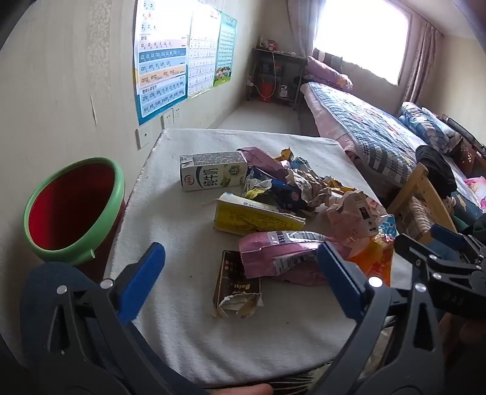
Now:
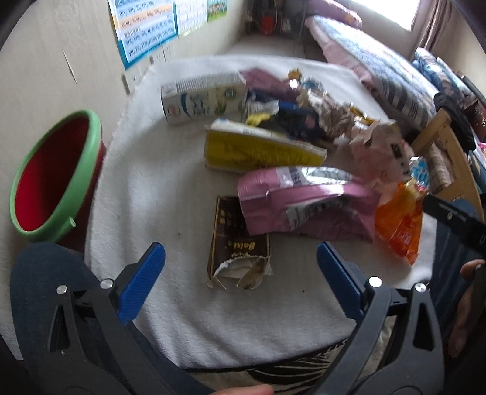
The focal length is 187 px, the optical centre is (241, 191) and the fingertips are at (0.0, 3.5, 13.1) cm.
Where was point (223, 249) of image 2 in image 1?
[226, 287]
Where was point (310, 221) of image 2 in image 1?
[292, 271]
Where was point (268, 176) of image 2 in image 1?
[261, 237]
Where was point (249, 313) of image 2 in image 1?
[244, 339]
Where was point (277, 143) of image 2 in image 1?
[268, 213]
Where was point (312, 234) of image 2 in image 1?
[294, 281]
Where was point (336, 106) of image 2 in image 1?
[317, 181]
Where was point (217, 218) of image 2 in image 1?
[223, 265]
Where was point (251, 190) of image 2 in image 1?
[248, 247]
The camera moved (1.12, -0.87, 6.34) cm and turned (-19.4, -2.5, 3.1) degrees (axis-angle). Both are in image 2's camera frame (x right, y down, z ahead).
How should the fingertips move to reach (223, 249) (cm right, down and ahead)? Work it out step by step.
In image 1: (226, 287)
Lens distortion: too large to triangulate
Depth by eye: about 14.8 cm
Right of the camera: about -1.5 cm
Down from the camera: about 4.8 cm
Offset = (right, down, depth) - fingertips = (-1.5, 4.8, 14.8) - (0.0, 3.5, 13.1) = (-1.5, 1.3, 1.7) cm
Between the fingers? maybe
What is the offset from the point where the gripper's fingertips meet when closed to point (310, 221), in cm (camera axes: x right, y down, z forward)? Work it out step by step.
In image 1: (292, 271)
Lens distortion: too large to triangulate
Depth by eye: about 16.6 cm
Right of the camera: about 6.5 cm
Down from the camera: about 2.9 cm
Offset = (right, down, depth) - fingertips = (6.5, 2.9, 16.6) - (0.0, 3.5, 13.1) = (6.5, -0.6, 3.5) cm
Between the fingers? no
